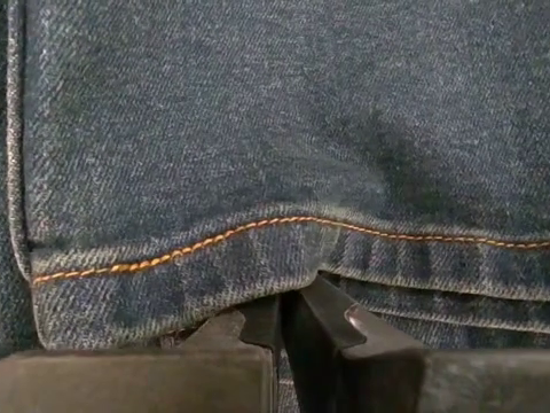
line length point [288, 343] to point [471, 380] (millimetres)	57
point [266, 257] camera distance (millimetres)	100
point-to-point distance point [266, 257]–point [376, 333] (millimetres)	42
